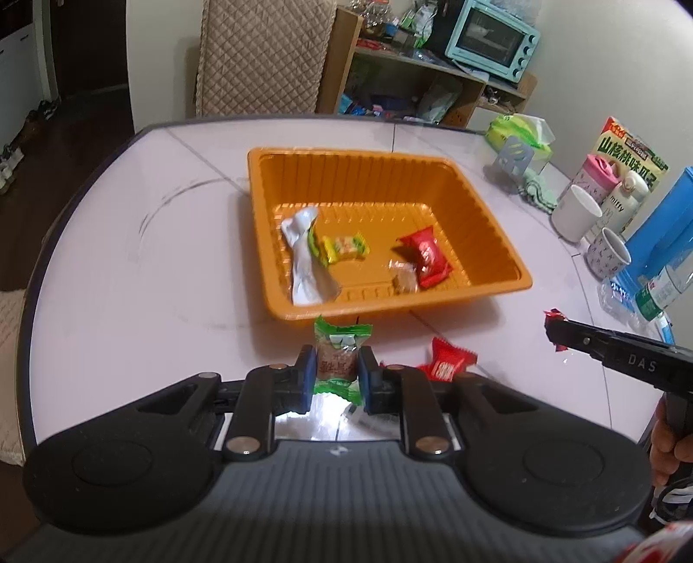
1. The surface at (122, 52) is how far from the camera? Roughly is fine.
166cm.
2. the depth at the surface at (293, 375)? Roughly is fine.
11cm.
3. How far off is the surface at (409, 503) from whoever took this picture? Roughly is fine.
4cm.
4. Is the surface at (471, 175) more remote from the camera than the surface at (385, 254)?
Yes.
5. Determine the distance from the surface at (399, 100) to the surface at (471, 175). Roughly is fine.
92cm.
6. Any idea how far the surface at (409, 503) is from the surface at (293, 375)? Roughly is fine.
7cm.
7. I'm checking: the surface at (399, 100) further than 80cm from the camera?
Yes.
